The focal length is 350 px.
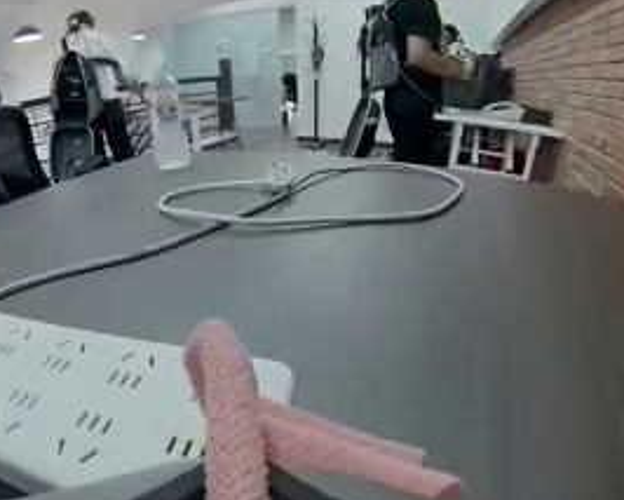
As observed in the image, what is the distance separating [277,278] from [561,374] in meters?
0.207

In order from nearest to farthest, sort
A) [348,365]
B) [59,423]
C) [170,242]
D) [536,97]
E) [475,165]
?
1. [59,423]
2. [348,365]
3. [170,242]
4. [475,165]
5. [536,97]

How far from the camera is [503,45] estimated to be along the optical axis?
10.711 feet

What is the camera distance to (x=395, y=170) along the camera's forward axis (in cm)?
61.7

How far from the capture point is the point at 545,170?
1702 millimetres

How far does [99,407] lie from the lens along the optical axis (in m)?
0.120

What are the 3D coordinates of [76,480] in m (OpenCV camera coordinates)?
(-0.080, 0.081, 0.090)

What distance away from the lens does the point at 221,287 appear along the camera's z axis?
26.6 centimetres

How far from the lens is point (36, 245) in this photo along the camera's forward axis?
13.07 inches

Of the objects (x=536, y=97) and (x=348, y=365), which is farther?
(x=536, y=97)

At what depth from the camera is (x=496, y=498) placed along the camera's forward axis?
125 millimetres

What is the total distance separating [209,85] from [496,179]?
17.502 ft

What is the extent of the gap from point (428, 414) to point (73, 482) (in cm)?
16.0

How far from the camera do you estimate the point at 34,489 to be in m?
0.091

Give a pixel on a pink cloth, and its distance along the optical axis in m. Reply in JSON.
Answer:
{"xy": [231, 414], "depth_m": 0.091}

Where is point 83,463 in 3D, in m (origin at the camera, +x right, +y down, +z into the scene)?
(-0.080, 0.077, 0.096)

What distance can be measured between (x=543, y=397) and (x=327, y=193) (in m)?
0.363

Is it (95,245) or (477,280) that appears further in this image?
(95,245)
